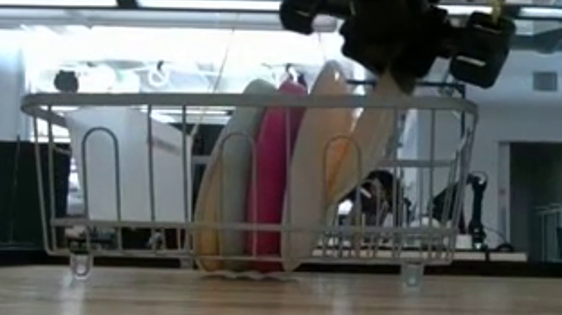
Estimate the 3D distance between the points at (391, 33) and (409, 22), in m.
0.015
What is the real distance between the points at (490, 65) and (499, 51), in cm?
1.3
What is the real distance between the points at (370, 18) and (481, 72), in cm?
8.8
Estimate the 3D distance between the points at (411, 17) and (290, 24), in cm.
10.7
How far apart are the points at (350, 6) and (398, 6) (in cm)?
7.8
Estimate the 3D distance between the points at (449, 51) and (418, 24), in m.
0.033
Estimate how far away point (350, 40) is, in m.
0.470
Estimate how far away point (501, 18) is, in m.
0.422
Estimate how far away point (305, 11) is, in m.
0.459
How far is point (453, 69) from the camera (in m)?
0.422
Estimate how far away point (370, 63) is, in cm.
47.7
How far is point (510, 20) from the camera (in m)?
0.420
